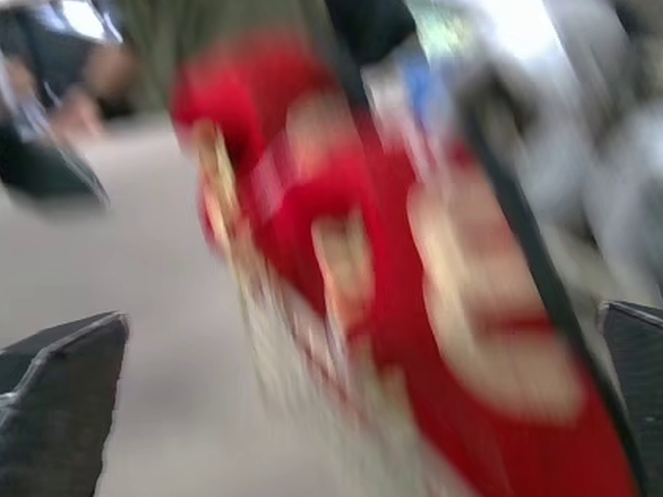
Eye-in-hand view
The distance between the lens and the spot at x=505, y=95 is 19.5 centimeters.
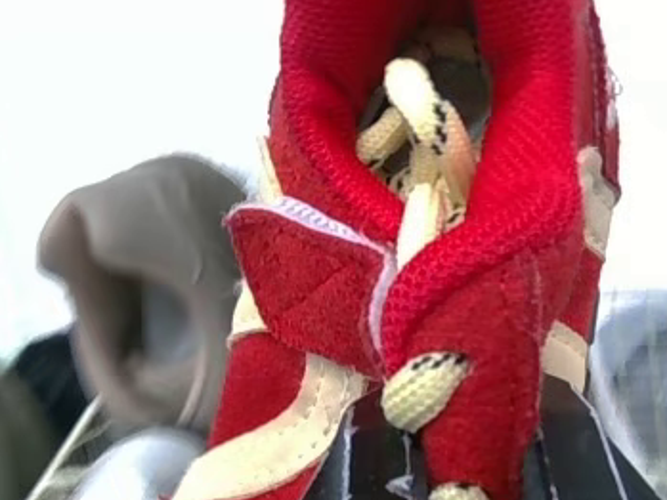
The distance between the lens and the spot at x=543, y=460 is 6.5 centimeters.
